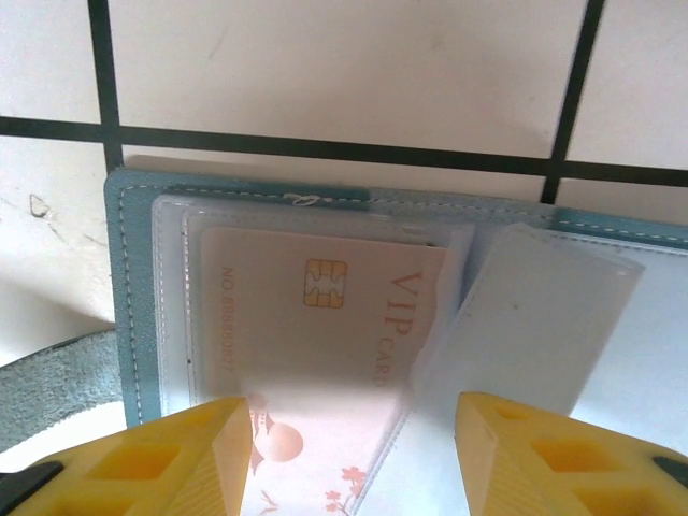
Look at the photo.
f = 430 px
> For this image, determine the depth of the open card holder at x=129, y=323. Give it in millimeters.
103
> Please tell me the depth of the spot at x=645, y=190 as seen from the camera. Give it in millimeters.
100
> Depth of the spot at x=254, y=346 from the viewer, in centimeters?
9.4
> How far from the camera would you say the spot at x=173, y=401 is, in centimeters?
10.8
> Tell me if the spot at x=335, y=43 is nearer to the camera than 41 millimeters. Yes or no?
No.
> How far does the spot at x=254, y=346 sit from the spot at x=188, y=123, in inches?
2.0
